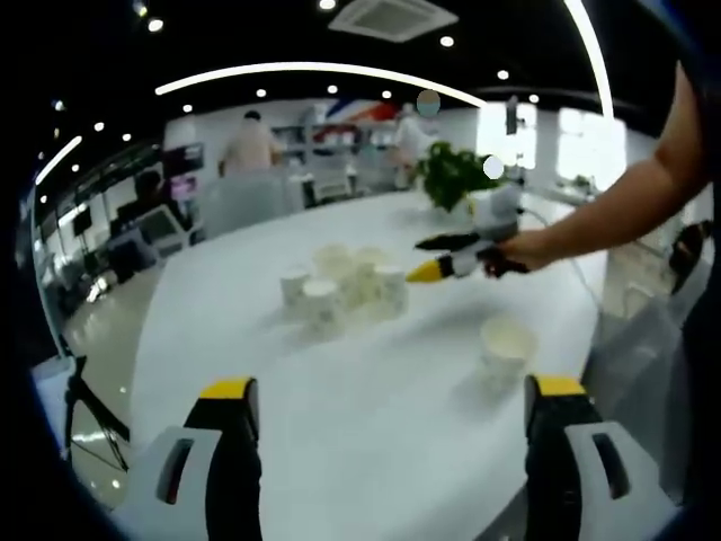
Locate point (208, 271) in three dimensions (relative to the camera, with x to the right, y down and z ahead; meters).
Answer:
(-0.537, -0.020, 0.587)

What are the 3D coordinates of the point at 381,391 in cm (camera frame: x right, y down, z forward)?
(-0.5, 14.4, 28.0)

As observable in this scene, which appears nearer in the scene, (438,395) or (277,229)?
(438,395)

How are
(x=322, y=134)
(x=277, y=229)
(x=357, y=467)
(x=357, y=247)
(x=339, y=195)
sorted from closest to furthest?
(x=357, y=467) < (x=357, y=247) < (x=277, y=229) < (x=339, y=195) < (x=322, y=134)

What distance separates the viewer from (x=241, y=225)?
95.2 centimetres

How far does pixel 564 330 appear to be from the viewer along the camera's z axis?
34.1 centimetres

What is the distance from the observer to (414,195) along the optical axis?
1.349m

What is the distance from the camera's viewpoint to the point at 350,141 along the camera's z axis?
4864 millimetres

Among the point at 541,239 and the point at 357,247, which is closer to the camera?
the point at 541,239

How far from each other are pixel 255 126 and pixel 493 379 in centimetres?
252.6

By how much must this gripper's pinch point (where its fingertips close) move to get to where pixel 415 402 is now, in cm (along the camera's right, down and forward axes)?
(3.9, 10.2, 13.8)

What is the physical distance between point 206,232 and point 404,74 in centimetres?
441.0

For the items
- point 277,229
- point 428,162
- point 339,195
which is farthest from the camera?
point 339,195

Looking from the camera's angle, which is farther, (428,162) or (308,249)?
(428,162)

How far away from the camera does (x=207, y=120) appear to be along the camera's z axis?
2.942 m

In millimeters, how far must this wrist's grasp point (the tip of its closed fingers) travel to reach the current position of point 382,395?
179

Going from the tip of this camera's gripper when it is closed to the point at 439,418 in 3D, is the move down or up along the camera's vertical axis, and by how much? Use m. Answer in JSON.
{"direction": "down", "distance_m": 0.114}

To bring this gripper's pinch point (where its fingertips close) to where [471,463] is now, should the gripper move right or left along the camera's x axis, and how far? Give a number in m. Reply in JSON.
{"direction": "right", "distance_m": 0.093}

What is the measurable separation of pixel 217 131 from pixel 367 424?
533.9 cm

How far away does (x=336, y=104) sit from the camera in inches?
172.09

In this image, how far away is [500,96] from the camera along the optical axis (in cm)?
393.0

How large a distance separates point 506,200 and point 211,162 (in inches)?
202.46

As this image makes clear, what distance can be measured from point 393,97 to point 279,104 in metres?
2.926

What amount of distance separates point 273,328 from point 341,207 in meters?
0.856

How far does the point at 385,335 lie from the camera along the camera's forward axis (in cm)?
37.1

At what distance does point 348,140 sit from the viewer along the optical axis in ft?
15.845

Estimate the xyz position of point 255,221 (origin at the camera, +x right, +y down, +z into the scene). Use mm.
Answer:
(-613, -263, 990)
